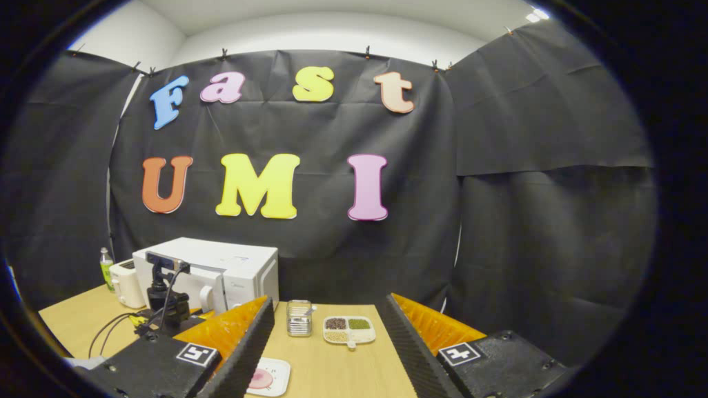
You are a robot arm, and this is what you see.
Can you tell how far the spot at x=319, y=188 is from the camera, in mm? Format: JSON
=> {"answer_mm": 918}
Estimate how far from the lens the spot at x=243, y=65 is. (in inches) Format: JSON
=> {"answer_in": 34.8}
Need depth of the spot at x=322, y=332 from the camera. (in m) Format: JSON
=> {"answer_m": 0.572}
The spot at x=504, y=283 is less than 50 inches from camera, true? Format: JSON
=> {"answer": true}
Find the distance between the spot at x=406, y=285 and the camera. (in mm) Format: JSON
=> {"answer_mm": 943}
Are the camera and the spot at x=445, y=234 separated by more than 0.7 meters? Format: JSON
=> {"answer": true}
